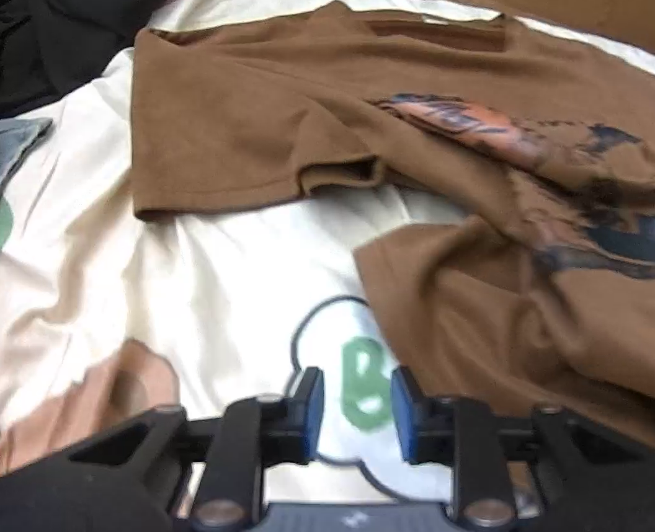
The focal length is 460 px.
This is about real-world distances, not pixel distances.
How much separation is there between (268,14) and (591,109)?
31.7cm

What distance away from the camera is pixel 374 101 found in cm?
27.5

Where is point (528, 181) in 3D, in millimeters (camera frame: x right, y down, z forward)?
(110, -46, 232)

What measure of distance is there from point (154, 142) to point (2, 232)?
0.373 feet

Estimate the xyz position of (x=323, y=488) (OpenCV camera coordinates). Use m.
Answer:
(-0.003, 0.100, 0.189)

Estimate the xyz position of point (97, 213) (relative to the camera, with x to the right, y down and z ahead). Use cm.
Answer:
(-13.7, -3.1, 24.7)

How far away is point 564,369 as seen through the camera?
0.193m

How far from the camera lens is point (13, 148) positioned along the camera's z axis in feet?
0.858

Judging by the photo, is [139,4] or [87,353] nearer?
[87,353]

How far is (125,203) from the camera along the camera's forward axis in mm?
258

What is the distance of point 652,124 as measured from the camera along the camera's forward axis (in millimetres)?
350

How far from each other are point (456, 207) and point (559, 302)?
0.098 metres

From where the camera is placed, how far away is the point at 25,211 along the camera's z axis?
24.0cm

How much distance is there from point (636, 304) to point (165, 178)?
260mm

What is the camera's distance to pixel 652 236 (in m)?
0.194

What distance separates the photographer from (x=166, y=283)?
23.7cm

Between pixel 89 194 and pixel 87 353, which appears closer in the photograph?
pixel 87 353

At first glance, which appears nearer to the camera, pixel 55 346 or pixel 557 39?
pixel 55 346

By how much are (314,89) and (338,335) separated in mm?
159

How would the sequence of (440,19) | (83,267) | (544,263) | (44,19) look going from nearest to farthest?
1. (544,263)
2. (83,267)
3. (44,19)
4. (440,19)

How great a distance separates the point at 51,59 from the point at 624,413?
0.465 m

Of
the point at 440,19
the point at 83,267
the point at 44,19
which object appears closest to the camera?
the point at 83,267

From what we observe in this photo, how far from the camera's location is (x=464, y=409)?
92 millimetres
